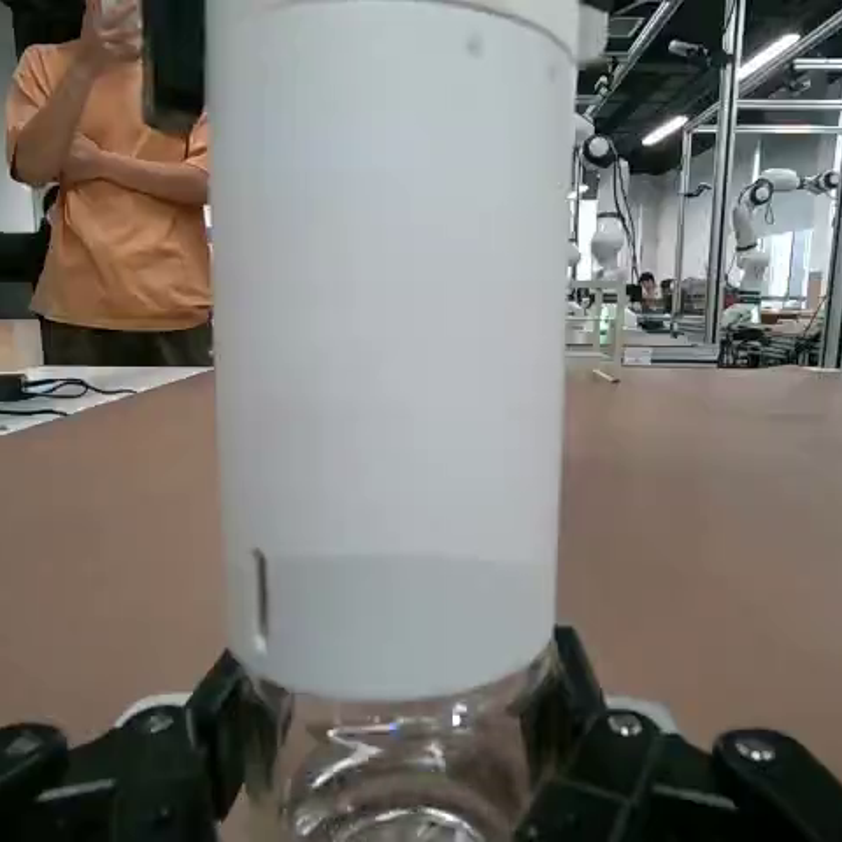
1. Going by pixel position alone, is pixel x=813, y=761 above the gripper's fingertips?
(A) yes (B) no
B
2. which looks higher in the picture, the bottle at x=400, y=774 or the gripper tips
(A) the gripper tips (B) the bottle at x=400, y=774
A
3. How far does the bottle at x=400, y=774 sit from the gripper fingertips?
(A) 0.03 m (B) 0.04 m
B
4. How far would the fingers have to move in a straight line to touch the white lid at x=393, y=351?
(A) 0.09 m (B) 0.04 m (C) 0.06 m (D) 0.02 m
A
